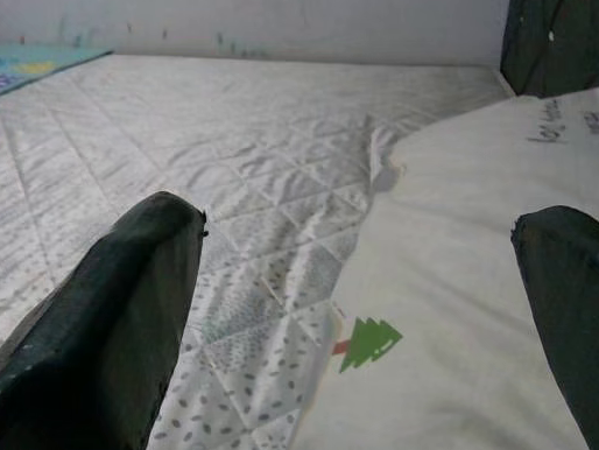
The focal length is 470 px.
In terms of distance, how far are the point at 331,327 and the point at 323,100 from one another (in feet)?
2.667

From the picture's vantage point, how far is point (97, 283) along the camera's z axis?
0.065 metres

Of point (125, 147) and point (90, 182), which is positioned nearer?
point (90, 182)

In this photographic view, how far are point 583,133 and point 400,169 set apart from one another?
0.170m

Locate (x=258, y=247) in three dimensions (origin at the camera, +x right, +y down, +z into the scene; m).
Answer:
(-0.051, 0.027, 0.593)

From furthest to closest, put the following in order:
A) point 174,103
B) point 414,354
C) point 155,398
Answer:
point 174,103, point 414,354, point 155,398

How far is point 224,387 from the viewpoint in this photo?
419mm

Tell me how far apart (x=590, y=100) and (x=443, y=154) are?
218 mm

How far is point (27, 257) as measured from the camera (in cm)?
58.7

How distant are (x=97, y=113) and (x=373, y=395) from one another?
96.9 cm

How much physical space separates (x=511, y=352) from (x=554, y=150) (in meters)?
0.220

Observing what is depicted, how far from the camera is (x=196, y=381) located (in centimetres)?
42.4

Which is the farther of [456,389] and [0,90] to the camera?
[0,90]

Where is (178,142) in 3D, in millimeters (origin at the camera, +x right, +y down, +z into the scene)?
(-223, -153, 884)

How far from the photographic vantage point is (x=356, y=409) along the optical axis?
0.888 feet

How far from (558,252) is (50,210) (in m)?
0.717

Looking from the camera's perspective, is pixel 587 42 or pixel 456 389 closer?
pixel 456 389

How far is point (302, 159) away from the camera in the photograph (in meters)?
0.816

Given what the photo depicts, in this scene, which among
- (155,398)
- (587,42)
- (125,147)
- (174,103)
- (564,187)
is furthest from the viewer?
(174,103)

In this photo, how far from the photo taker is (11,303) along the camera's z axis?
51.8cm

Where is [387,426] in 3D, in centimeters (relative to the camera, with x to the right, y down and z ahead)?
(4.6, 10.4, 25.0)

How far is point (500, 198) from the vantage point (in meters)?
0.342

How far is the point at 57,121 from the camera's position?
100.2 cm
